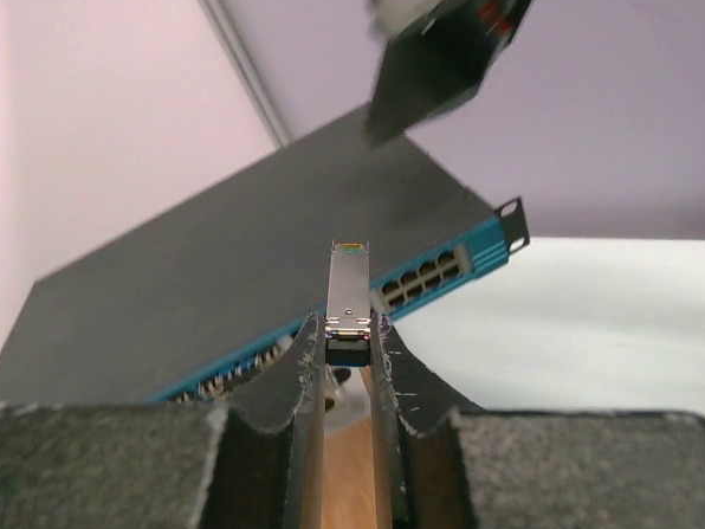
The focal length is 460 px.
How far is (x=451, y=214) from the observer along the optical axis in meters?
0.315

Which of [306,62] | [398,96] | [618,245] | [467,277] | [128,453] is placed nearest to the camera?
[128,453]

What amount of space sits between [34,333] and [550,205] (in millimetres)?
696

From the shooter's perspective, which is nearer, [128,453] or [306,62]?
[128,453]

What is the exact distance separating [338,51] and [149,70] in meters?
0.277

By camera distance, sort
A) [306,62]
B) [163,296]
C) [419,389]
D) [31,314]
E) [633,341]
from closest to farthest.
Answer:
[419,389]
[163,296]
[31,314]
[633,341]
[306,62]

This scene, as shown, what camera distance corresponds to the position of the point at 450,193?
0.335m

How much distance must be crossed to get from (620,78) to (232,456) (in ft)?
2.203

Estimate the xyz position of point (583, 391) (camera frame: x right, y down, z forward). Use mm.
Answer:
(261, 143, 515)

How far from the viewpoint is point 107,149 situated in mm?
615

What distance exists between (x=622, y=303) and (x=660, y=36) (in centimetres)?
31.4

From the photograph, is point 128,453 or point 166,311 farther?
point 166,311

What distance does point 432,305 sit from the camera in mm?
698

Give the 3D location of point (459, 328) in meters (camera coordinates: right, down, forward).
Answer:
(0.151, 0.090, 0.647)

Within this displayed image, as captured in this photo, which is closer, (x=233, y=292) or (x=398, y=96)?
(x=398, y=96)

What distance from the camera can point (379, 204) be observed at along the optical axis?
36.1 centimetres

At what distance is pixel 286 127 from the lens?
85.1cm

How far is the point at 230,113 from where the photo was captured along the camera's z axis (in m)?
0.783

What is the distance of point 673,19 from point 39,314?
0.739m

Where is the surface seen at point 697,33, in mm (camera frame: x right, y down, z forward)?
(377, -252, 502)

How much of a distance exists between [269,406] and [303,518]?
0.018 m

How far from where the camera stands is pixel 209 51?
2.446 feet

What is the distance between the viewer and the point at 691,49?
0.514m
